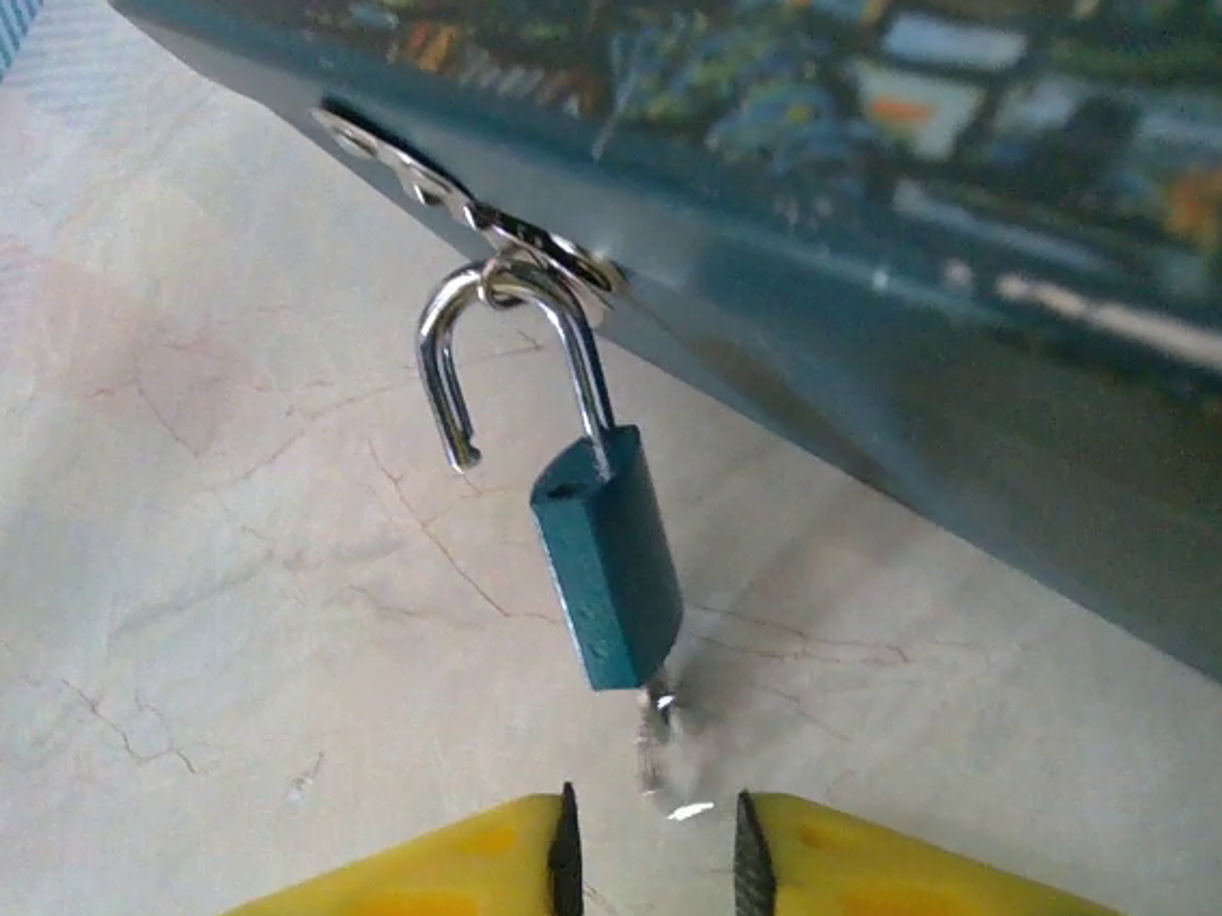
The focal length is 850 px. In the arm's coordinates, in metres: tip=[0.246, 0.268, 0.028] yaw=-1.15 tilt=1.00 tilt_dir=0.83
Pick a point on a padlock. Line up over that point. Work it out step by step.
Padlock: pixel (608, 554)
Spot straight below the gripper: (734, 847)
Gap right in the picture ~ 0.002 m
Gap up in the picture ~ 0.030 m
Picture right, in the arm's axes = (cos(yaw), sin(yaw)) = (cos(-1.15), sin(-1.15)) = (0.408, -0.913)
Picture up, in the arm's axes = (-sin(yaw), cos(yaw)) = (0.913, 0.408)
Move = gap right * picture right + gap up * picture up = 0.002 * (0.408, -0.913) + 0.030 * (0.913, 0.408) = (0.028, 0.010) m
Goal = tip + move = (0.246, 0.268) + (0.028, 0.010) = (0.274, 0.278) m
Distance to move = sqrt(0.028**2 + 0.010**2) = 0.030 m
Lined up before the move (within 0.02 m)? 0.030 >= 0.02, so no
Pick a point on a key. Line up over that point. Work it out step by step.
Key: pixel (660, 744)
Spot straight below the gripper: (734, 847)
Gap right in the picture ~ -0.011 m
Gap up in the picture ~ 0.015 m
Picture right, in the arm's axes = (cos(yaw), sin(yaw)) = (cos(-1.15), sin(-1.15)) = (0.408, -0.913)
Picture up, in the arm's axes = (-sin(yaw), cos(yaw)) = (0.913, 0.408)
Move = gap right * picture right + gap up * picture up = -0.011 * (0.408, -0.913) + 0.015 * (0.913, 0.408) = (0.009, 0.016) m
Goal = tip + move = (0.246, 0.268) + (0.009, 0.016) = (0.255, 0.284) m
Distance to move = sqrt(0.009**2 + 0.016**2) = 0.018 m
Lined up before the move (within 0.02 m)? 0.018 < 0.02, so yes
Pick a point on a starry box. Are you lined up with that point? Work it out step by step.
Starry box: pixel (996, 283)
Spot straight below the gripper: (734, 847)
Gap right in the picture ~ 0.049 m
Gap up in the picture ~ 0.022 m
Picture right, in the arm's axes = (cos(yaw), sin(yaw)) = (cos(-1.15), sin(-1.15)) = (0.408, -0.913)
Picture up, in the arm's axes = (-sin(yaw), cos(yaw)) = (0.913, 0.408)
Move = gap right * picture right + gap up * picture up = 0.049 * (0.408, -0.913) + 0.022 * (0.913, 0.408) = (0.040, -0.036) m
Goal = tip + move = (0.246, 0.268) + (0.040, -0.036) = (0.286, 0.232) m
Distance to move = sqrt(0.040**2 + (-0.036)**2) = 0.054 m
Lined up (within 0.02 m)? 0.054 >= 0.02, so no
